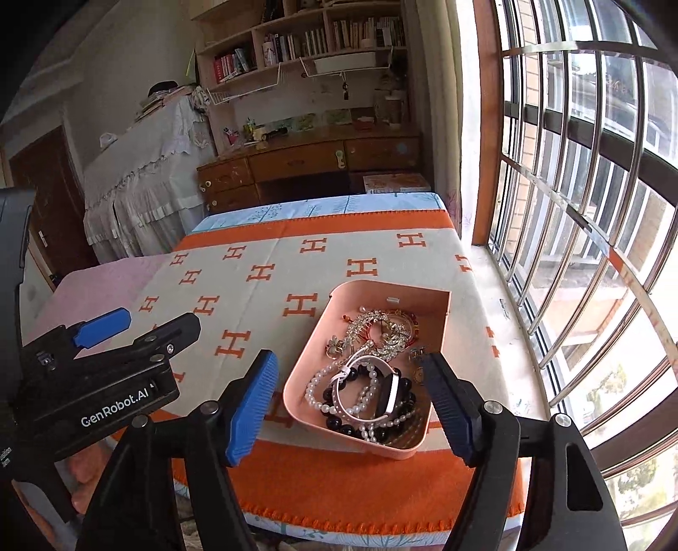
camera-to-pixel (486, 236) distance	969 millimetres
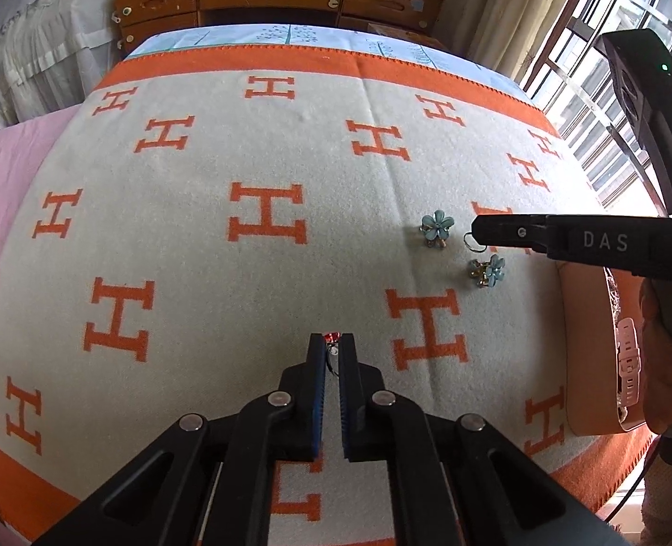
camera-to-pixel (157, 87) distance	211 millimetres
